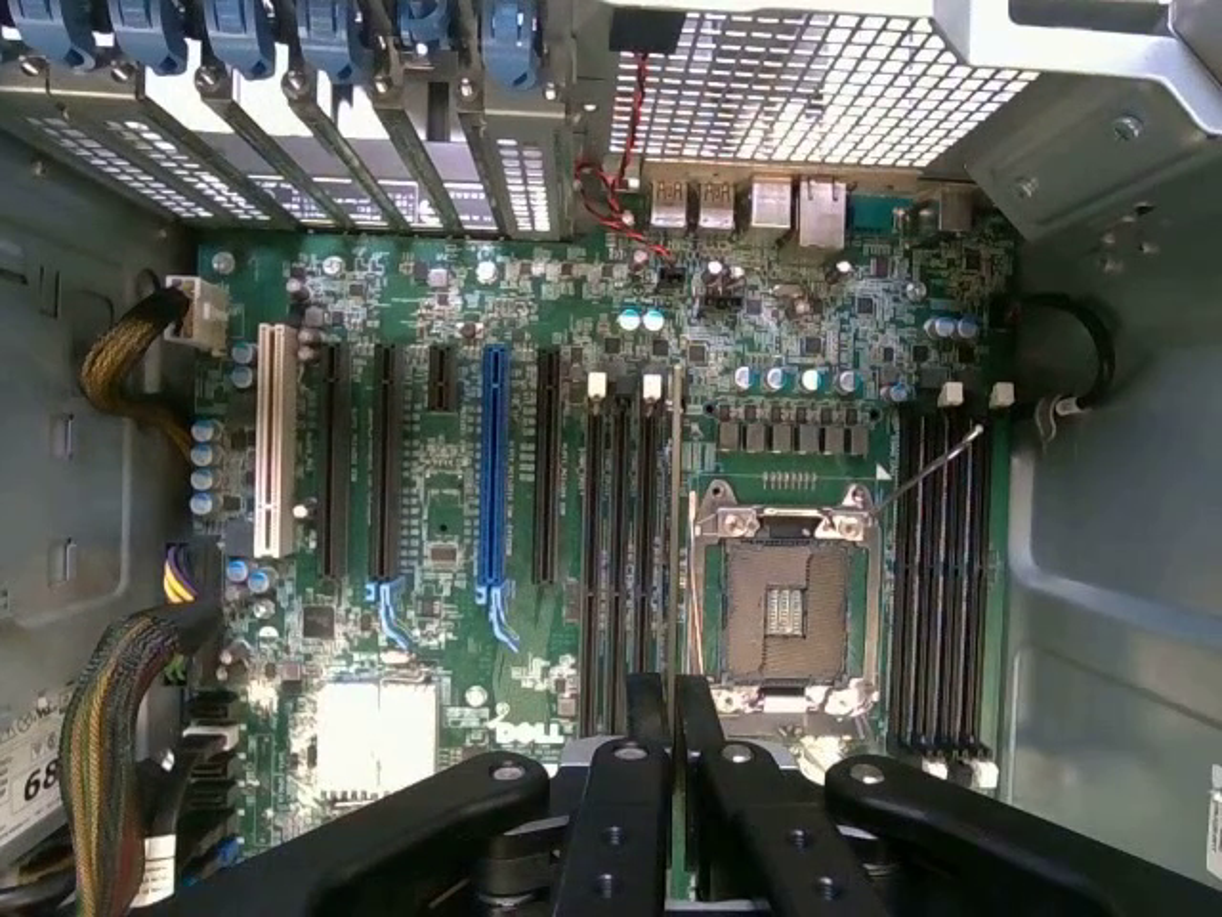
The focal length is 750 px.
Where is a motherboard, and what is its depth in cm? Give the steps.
Location: (506, 476)
Endpoints: (219, 545), (1003, 498)
Apparent span = sqrt((1003 - 219)**2 + (545 - 498)**2) = 785 px
True span ~ 30.8 cm
Distance from the camera = focal length * true span / apparent span = 750 * 30.8 / 785 = 29.4 cm
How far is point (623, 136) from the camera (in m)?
0.238
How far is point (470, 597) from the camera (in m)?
0.294
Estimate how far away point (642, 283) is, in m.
0.295
